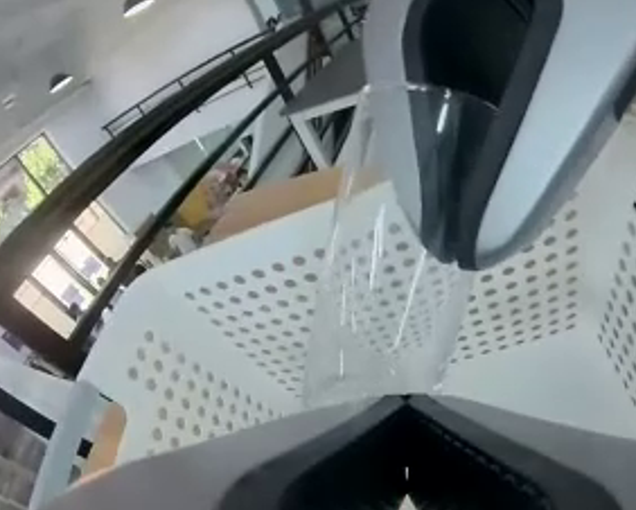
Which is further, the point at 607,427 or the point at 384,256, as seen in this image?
the point at 607,427

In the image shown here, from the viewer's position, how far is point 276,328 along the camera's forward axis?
276 mm

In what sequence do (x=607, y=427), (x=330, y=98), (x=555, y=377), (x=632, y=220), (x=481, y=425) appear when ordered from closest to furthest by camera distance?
(x=481, y=425) → (x=632, y=220) → (x=607, y=427) → (x=555, y=377) → (x=330, y=98)

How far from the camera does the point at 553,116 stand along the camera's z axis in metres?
0.078

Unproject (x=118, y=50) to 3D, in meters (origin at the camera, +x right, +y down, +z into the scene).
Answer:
(-3.954, -3.710, 5.668)

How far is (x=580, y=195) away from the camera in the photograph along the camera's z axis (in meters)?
0.168

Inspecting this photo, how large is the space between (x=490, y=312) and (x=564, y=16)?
22.6 cm

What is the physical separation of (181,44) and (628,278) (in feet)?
23.610

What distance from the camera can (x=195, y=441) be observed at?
0.251 meters

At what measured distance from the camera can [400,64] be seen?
11.0 cm

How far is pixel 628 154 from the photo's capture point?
131 mm

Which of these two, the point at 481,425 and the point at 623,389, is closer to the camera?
the point at 481,425

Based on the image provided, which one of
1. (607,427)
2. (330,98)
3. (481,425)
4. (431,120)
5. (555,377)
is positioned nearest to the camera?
(481,425)

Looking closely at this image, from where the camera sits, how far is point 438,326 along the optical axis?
10.8 cm

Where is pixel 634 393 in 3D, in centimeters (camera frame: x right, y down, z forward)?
(23.2, 11.4, 18.0)

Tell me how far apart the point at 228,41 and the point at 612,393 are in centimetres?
694.7

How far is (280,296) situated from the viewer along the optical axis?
0.824 feet

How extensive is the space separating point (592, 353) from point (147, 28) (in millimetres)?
7462

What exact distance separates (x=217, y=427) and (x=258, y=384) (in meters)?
0.063

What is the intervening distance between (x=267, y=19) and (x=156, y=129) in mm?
6281

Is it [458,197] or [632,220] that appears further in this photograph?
[632,220]

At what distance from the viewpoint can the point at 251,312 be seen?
26.6 centimetres

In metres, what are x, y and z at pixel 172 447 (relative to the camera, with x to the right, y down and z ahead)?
(-0.110, 0.138, 0.233)
